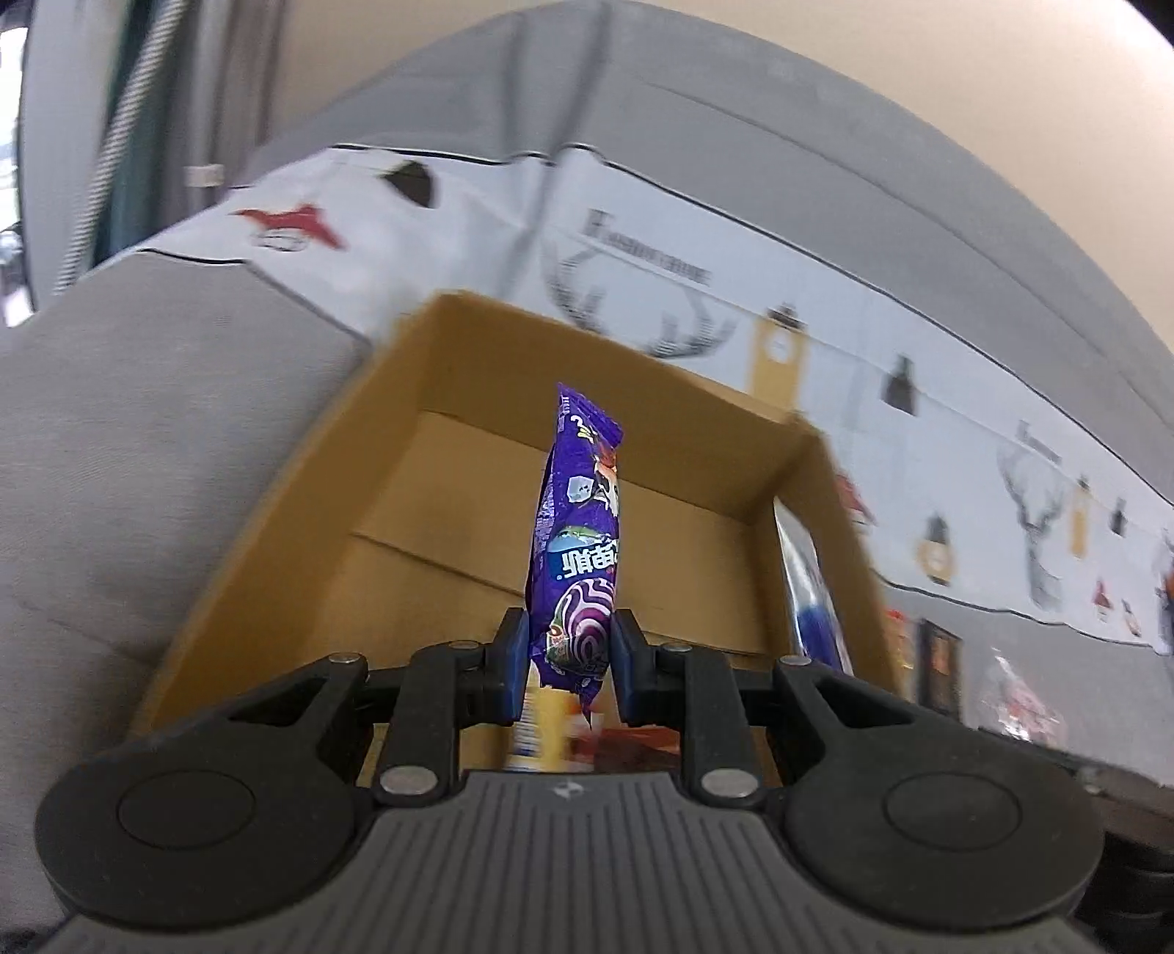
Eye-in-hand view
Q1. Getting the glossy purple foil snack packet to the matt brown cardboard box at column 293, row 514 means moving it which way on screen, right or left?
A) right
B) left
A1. B

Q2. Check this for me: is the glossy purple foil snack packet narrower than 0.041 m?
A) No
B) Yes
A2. B

